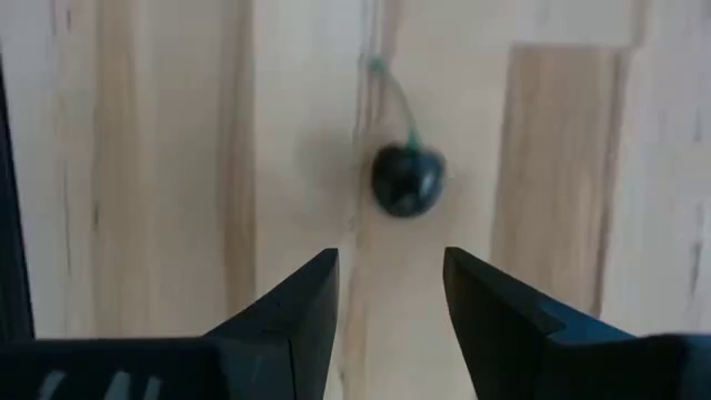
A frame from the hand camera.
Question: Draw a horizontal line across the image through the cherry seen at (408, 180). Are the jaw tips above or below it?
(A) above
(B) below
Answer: B

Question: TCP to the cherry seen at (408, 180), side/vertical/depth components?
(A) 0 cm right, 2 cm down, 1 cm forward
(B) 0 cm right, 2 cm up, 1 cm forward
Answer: B

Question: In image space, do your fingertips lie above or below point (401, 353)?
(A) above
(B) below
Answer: A

